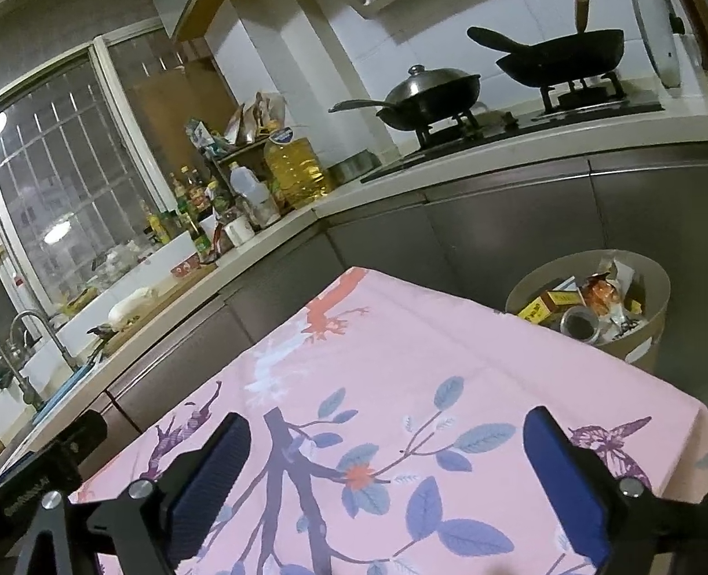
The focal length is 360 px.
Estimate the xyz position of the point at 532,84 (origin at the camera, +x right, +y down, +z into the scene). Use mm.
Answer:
(383, -469, 632)

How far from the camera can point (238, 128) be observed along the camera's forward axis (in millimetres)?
1266

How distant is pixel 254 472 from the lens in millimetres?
328

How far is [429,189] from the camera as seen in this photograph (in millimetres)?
739

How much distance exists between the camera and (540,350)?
28.4cm

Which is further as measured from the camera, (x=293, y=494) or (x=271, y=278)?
(x=271, y=278)

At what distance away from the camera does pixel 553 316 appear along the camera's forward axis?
1.077 ft

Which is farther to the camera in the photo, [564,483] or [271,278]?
[271,278]

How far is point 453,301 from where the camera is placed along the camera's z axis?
1.372ft

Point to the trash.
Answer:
(594, 305)

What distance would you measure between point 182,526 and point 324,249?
101.2 centimetres

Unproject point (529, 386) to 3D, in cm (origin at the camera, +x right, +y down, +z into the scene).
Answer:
(14.6, 8.1, 26.3)

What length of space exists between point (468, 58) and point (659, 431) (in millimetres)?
1181

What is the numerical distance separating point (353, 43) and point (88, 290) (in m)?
1.37

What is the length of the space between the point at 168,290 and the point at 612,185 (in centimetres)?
117.7

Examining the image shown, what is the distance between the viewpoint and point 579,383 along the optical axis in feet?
0.77

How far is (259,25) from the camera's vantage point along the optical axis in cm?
116.7

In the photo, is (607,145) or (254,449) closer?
(254,449)

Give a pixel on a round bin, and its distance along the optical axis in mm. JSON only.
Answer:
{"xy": [653, 293], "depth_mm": 329}
